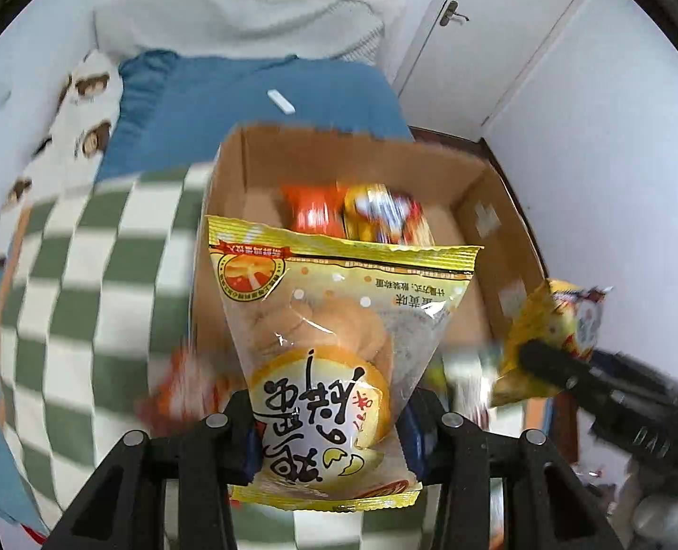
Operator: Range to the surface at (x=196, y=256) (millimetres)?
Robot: about 195 millimetres
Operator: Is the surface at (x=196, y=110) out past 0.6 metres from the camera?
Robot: yes
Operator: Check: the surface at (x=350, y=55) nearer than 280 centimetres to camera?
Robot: yes
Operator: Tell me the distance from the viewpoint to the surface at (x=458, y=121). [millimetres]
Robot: about 1806 millimetres
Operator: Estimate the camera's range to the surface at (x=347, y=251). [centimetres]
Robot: about 8.8 centimetres
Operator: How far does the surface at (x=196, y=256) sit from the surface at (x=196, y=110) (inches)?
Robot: about 38.6 inches
